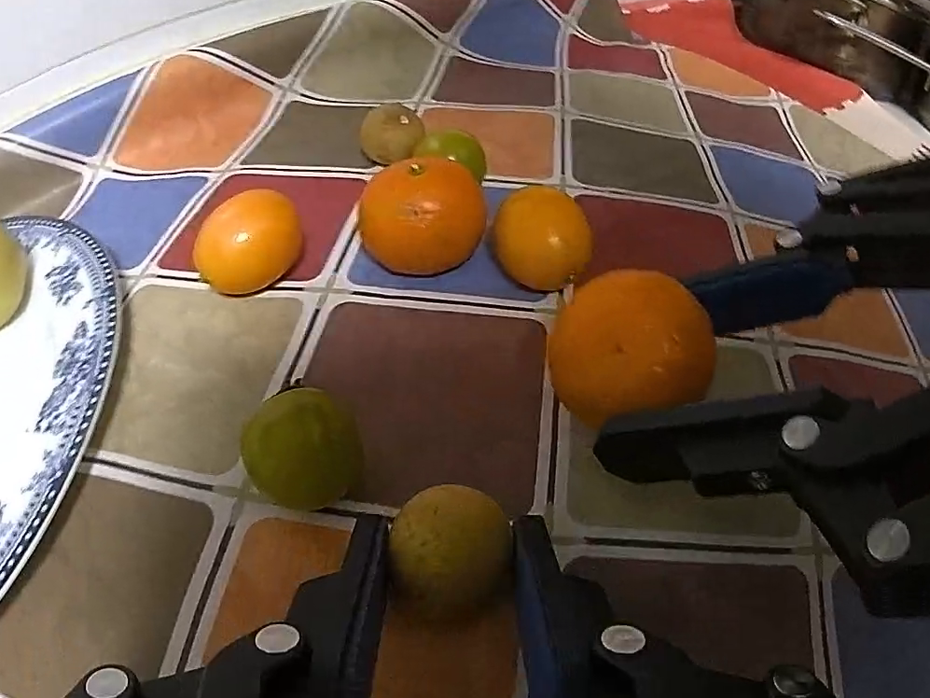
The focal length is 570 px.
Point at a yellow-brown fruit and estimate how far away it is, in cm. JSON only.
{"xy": [449, 549], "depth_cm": 10.6}
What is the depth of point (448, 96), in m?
0.285
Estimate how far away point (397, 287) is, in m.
0.185
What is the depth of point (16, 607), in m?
0.111
